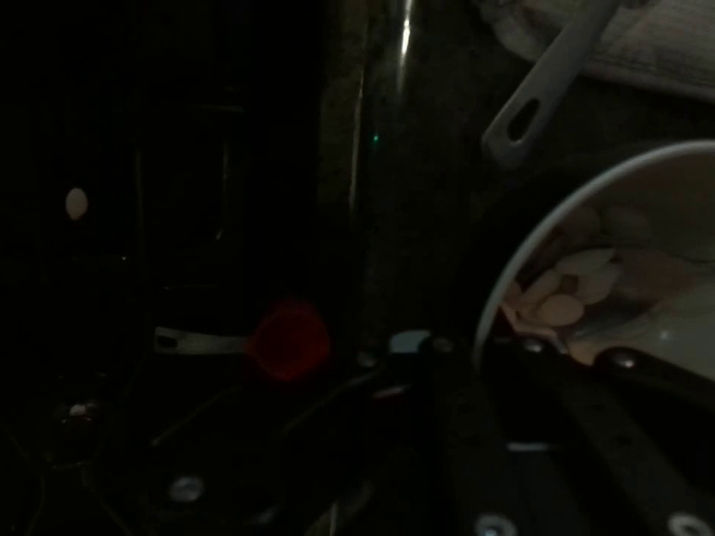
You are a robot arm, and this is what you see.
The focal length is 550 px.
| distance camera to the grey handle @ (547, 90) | 0.228m |
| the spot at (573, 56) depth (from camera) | 0.227m |
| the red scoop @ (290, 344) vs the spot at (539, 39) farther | the red scoop @ (290, 344) |
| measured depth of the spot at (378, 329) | 0.249m |
